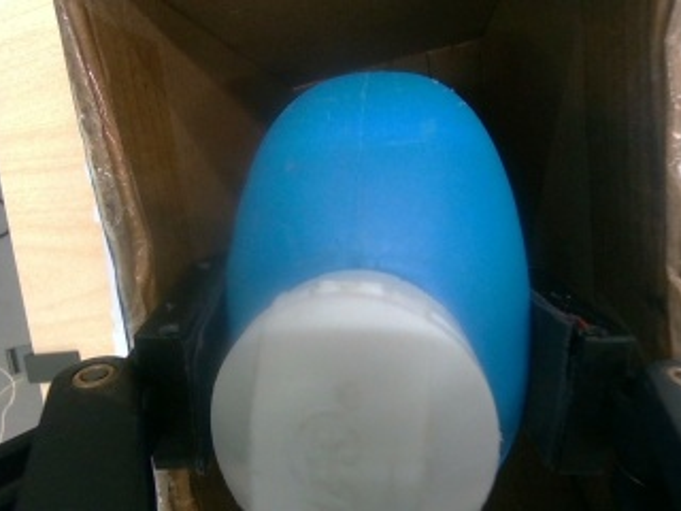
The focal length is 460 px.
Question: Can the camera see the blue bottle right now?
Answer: Yes.

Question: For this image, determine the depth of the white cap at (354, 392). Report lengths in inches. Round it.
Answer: Seen from the camera, the white cap at (354, 392) lies at a depth of 2 inches.

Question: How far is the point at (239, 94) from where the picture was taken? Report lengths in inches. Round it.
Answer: The depth at the point at (239, 94) is 6 inches.

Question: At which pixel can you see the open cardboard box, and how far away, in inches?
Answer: (596, 160), 4 inches

